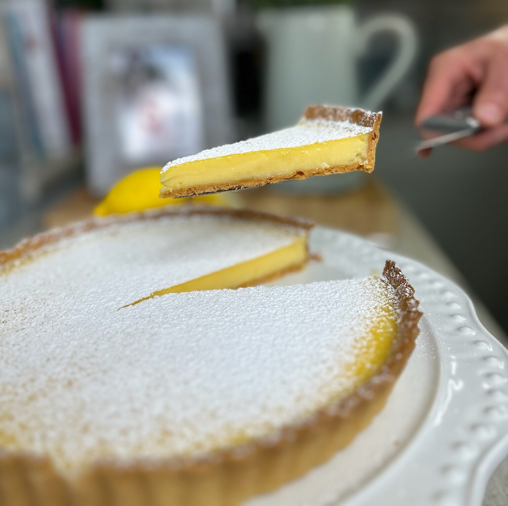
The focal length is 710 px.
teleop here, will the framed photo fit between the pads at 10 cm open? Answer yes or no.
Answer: No.
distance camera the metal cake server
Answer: 54.2 cm.
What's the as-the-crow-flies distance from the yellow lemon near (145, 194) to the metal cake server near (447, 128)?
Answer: 25.3 cm.
